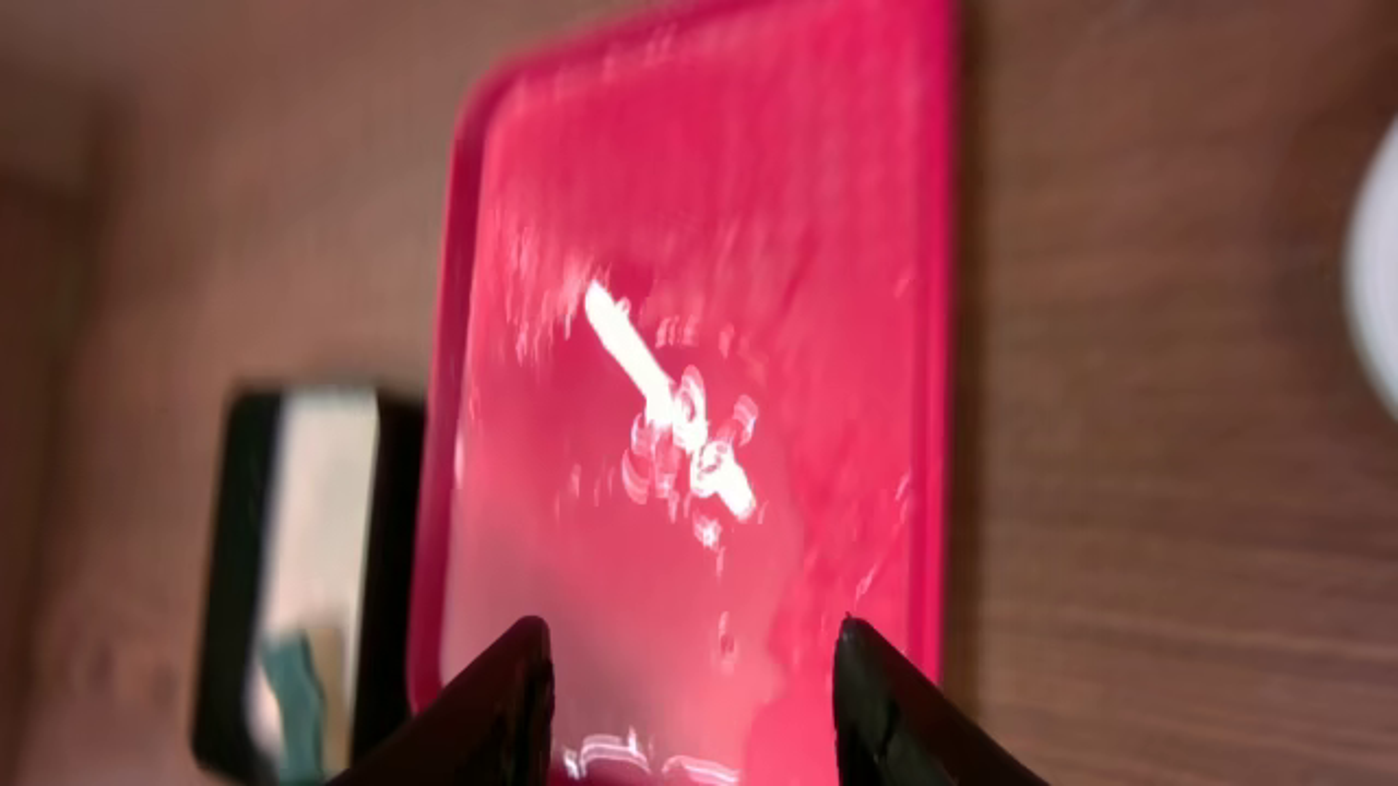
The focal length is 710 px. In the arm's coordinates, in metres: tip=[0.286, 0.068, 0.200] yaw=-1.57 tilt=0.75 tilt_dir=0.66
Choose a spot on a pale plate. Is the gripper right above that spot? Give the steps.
Pale plate: pixel (1381, 260)
Where the gripper would land: (964, 548)
Gap right in the picture ≈ 0.127 m
Gap up in the picture ≈ 0.093 m
Picture right, in the arm's axes = (cos(yaw), sin(yaw)) = (cos(-1.57), sin(-1.57)) = (0.001, -1.000)
Picture up, in the arm's axes = (-sin(yaw), cos(yaw)) = (1.000, 0.001)
Move = gap right × picture right + gap up × picture up = 0.127 × (0.001, -1.000) + 0.093 × (1.000, 0.001) = (0.093, -0.127) m
New position = tip + move = (0.286, 0.068) + (0.093, -0.127) = (0.379, -0.059) m
Length of the move = √(0.093² + (-0.127)²) = 0.157 m
Lined up (within 0.02 m)? 0.157 ≥ 0.02, so no
